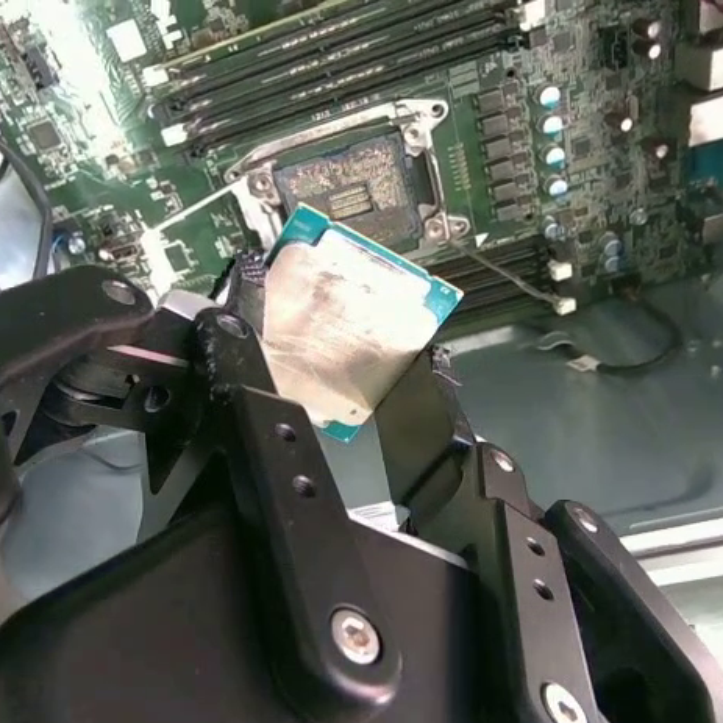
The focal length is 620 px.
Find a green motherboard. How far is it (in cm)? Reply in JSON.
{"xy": [453, 128], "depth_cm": 27.0}
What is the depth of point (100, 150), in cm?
28.0
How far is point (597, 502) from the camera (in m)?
0.232
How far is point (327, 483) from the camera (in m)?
0.082
